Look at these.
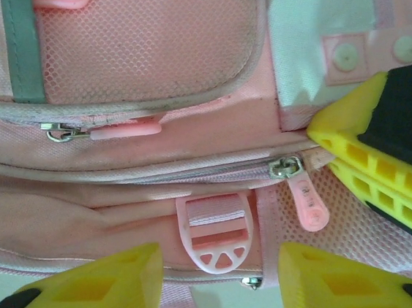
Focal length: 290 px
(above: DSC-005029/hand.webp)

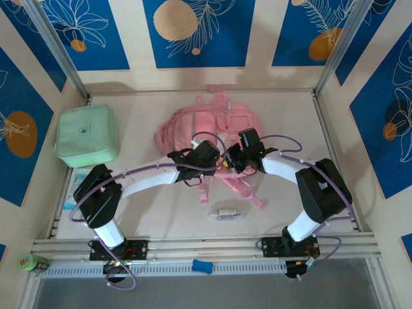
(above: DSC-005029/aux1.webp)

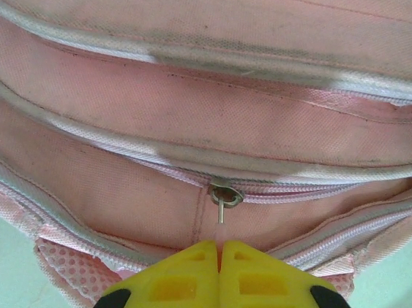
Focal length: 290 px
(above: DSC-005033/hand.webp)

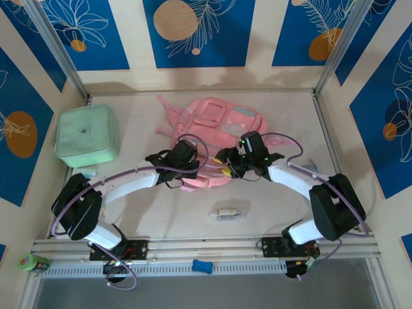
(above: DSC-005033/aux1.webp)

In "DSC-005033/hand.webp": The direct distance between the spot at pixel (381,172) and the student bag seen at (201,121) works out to 3 in.
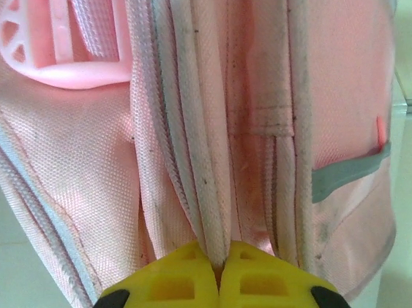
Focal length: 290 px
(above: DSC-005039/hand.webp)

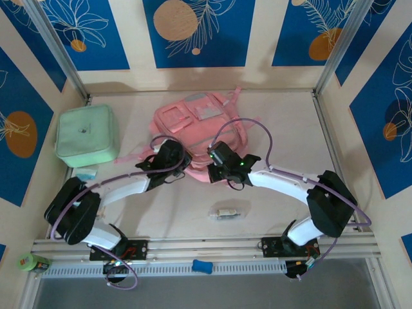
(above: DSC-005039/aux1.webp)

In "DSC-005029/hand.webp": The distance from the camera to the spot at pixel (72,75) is 4 in.
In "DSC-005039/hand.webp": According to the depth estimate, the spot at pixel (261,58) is 3 in from the camera.
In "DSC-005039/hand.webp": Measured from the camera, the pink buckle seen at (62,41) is 4 in away.
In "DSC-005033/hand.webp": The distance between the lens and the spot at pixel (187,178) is 4 in.
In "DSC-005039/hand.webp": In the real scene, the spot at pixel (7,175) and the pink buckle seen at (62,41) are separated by 2 in, point to point.
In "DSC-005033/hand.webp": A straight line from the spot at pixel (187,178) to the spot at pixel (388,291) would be 7 in long.
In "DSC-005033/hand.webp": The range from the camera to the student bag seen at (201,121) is 4 in.
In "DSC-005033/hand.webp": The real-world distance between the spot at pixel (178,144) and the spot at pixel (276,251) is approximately 2 in.
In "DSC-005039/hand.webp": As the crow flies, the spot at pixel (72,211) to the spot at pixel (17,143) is 1 in.
